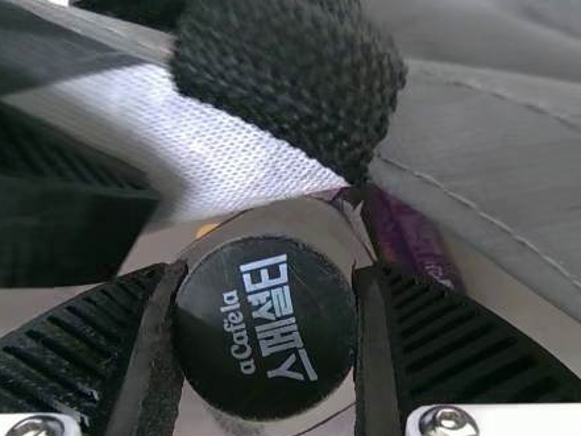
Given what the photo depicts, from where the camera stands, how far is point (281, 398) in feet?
0.34

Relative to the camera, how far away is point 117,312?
9.9cm

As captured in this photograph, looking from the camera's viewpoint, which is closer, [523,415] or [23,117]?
[523,415]

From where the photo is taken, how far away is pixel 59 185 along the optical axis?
0.300 ft

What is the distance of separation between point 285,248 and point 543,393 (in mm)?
51

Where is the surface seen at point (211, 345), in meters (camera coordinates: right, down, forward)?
(-0.016, 0.026, 0.104)

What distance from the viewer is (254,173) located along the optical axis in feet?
0.38

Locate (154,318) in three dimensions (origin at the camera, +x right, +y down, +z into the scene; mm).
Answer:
(-25, 19, 97)

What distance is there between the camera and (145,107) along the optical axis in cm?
11.0

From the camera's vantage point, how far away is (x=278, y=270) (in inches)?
3.99

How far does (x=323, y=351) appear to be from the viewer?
103 mm

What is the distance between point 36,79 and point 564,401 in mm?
110

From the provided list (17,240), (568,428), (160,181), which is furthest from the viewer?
(160,181)

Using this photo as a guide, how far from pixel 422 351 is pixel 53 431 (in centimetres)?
5.6

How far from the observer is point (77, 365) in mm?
85

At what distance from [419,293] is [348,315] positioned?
0.59 inches

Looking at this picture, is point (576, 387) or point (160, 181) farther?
point (160, 181)

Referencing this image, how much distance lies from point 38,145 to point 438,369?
82mm

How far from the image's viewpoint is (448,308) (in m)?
0.10

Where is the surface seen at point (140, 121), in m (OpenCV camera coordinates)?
(-0.031, -0.020, 0.111)

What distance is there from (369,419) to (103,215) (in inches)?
2.42

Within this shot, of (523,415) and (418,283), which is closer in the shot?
(523,415)

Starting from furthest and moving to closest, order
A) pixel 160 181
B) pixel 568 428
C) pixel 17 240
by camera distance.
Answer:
pixel 160 181 → pixel 17 240 → pixel 568 428
